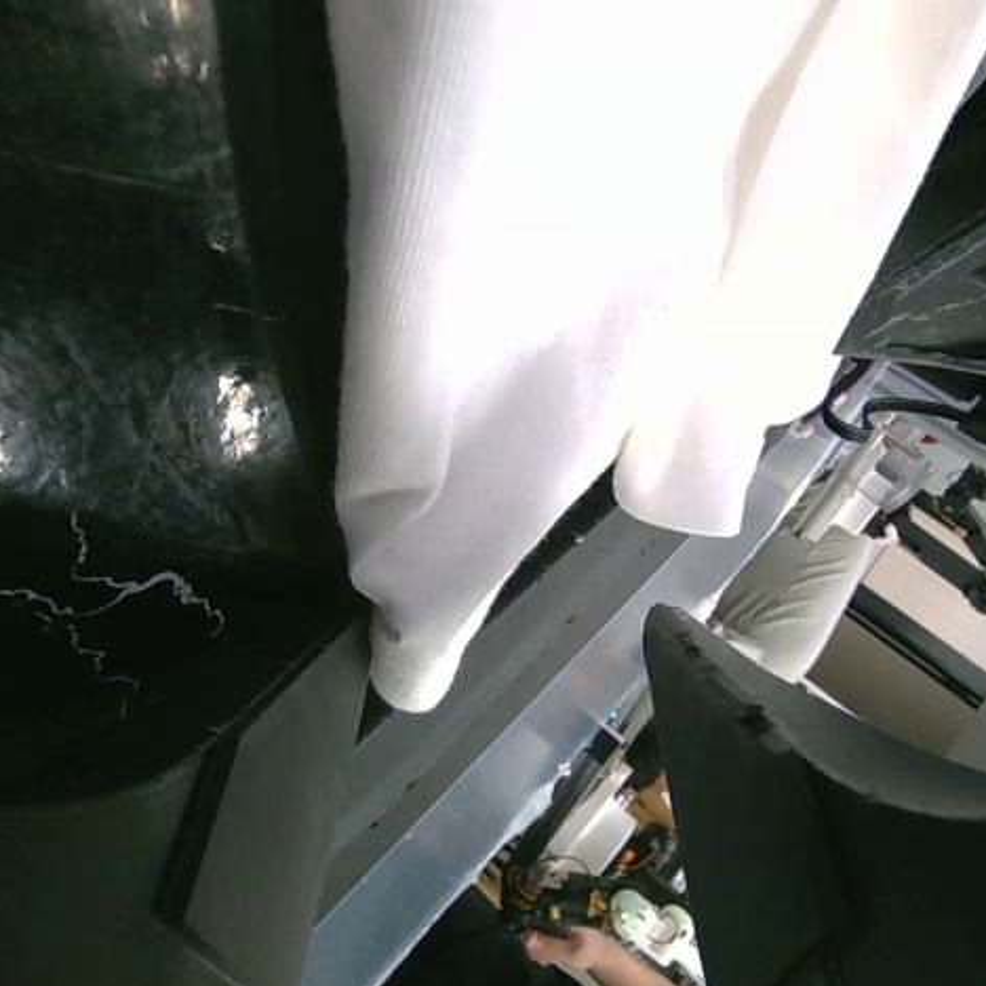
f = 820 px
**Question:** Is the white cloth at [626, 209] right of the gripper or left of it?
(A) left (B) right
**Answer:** B

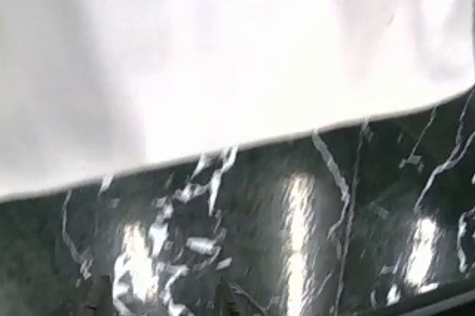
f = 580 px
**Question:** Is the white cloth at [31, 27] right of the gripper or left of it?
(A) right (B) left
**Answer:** B

